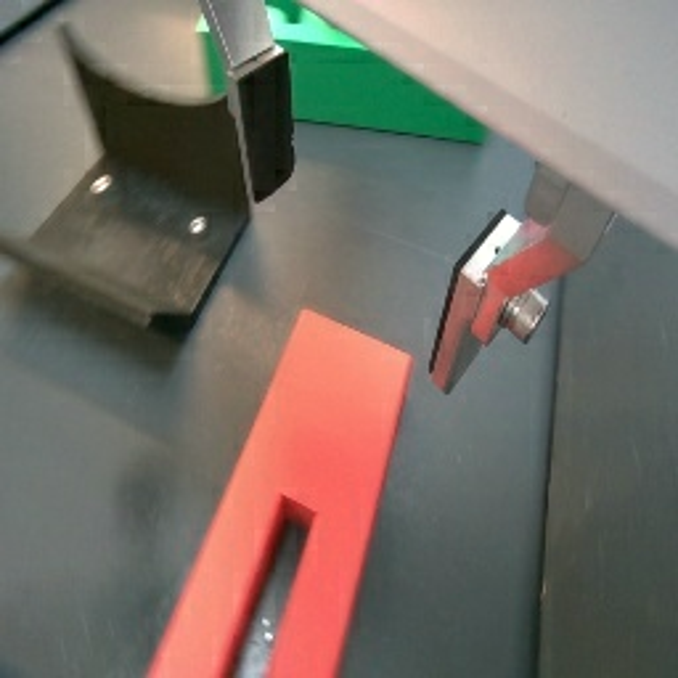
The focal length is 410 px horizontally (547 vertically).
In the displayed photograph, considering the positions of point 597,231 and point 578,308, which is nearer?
point 597,231

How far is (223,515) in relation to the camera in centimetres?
17.5

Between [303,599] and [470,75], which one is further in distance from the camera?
[303,599]

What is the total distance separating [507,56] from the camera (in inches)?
2.48

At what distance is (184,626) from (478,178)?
29.6 centimetres

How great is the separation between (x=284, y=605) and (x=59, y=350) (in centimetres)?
16.7

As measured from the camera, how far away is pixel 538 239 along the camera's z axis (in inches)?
3.77

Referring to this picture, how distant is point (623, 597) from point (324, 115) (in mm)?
303

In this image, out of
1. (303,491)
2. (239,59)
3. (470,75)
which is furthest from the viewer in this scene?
(303,491)

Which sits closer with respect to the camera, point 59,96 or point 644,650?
point 644,650

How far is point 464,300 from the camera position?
11.5 cm

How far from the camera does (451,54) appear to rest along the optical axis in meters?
0.07

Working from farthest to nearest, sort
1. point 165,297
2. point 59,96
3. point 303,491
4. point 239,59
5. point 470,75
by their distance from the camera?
point 59,96 > point 165,297 > point 303,491 > point 239,59 > point 470,75

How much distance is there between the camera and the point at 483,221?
299 mm

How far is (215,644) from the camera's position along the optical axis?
6.04 inches

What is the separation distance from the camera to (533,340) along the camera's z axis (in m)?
0.25

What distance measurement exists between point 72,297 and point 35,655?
14.8cm

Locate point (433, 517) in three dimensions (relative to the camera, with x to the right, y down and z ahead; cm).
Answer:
(5.0, 6.6, 20.3)

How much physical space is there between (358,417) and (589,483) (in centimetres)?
10.9

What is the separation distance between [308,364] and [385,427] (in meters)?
0.04

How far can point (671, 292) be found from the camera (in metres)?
0.21

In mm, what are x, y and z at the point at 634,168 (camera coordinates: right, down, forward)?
(42, -18, 57)

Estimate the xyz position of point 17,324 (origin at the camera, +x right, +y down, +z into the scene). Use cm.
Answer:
(-18.5, -0.6, 24.1)
